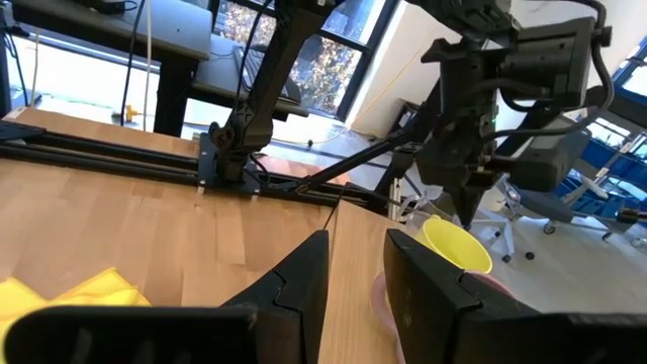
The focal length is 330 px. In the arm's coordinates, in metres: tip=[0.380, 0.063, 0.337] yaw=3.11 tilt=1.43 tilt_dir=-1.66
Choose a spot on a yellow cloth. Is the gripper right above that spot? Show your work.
Yellow cloth: pixel (106, 289)
Spot straight below the gripper: below the image
Gap right in the image: about -0.181 m
Gap up in the image: about 0.202 m
Image right, in the arm's axes = (cos(yaw), sin(yaw)) = (cos(3.11), sin(3.11)) = (-1.000, 0.032)
Image up, in the arm's axes = (-sin(yaw), cos(yaw)) = (-0.032, -1.000)
Move = gap right * image right + gap up * image up = -0.181 * (-1.000, 0.032) + 0.202 * (-0.032, -1.000) = (0.175, -0.208) m
Target = tip + move = (0.380, 0.063) + (0.175, -0.208) = (0.555, -0.145) m
Distance to move = sqrt(0.175^2 + (-0.208)^2) = 0.272 m
Lined up (within 0.02 m)? 0.272 >= 0.02, so no
